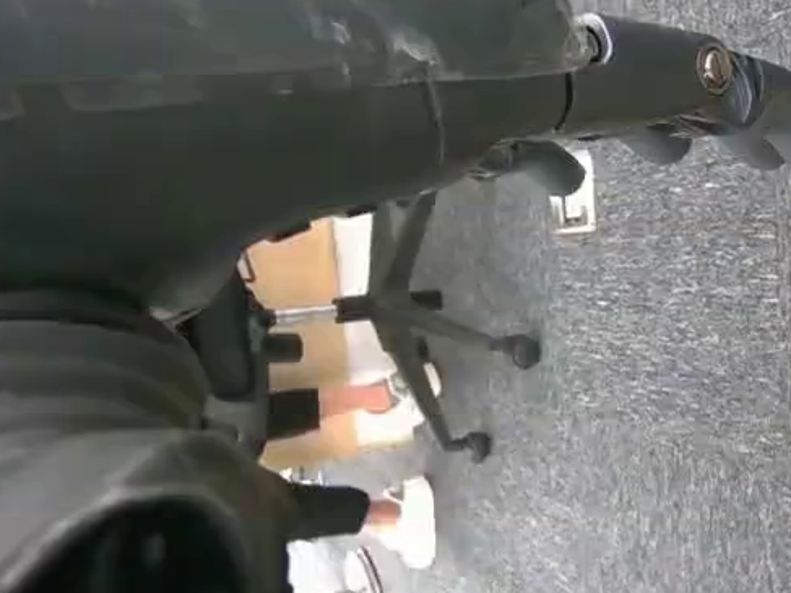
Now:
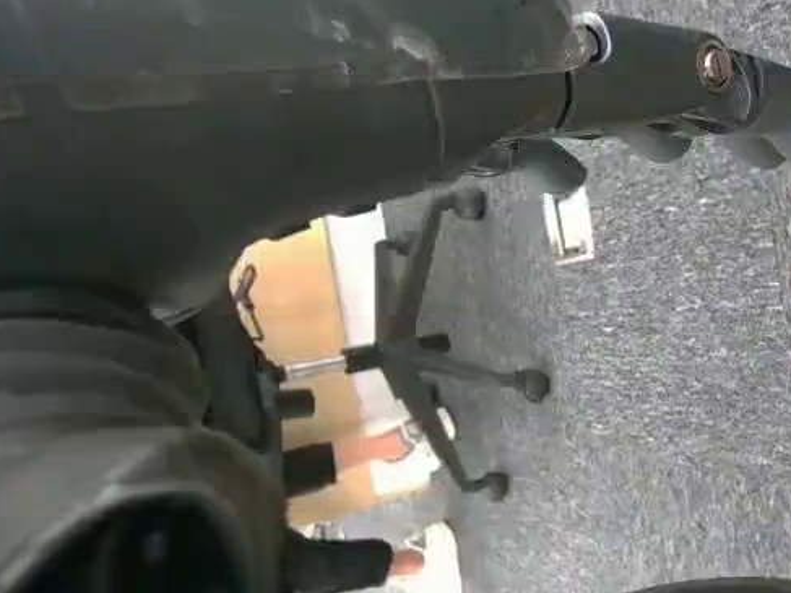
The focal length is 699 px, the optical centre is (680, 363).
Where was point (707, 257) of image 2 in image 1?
[708, 242]
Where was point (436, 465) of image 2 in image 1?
[419, 420]
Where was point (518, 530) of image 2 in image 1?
[497, 492]
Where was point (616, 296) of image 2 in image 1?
[613, 271]
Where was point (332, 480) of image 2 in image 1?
[315, 425]
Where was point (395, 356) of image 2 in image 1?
[386, 310]
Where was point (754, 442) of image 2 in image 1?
[737, 430]
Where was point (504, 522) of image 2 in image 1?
[483, 483]
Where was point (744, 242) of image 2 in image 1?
[746, 232]
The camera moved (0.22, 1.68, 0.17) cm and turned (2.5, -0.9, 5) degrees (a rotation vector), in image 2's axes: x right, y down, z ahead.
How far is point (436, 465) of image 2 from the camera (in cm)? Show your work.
In image 1: (419, 420)
Lens distortion: small
Corrected for the turn = (419, 420) rotated by (-2.5, 0.9, -5) degrees = (437, 472)
Parallax in y = 472 - 465 = 7 px, too small to triangulate
Estimated depth: about 146.7 cm
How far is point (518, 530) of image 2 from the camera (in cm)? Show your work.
In image 1: (497, 492)
Lens distortion: small
Corrected for the turn = (497, 492) rotated by (-2.5, 0.9, -5) degrees = (520, 538)
Parallax in y = 538 - 530 = 8 px, too small to triangulate
Estimated depth: about 125.7 cm
